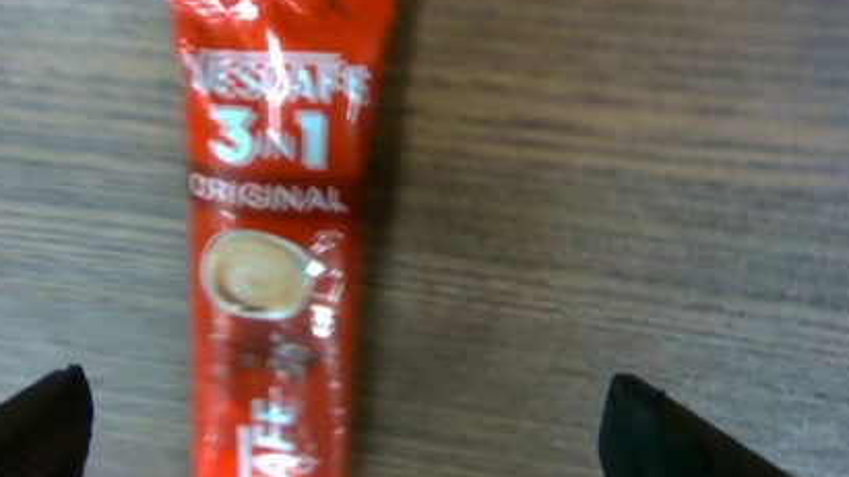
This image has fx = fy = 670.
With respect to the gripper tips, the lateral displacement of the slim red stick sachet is 0.4 inches to the left.
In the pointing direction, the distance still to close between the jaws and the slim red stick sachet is 1.1 inches.
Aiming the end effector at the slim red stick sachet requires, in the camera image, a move up.
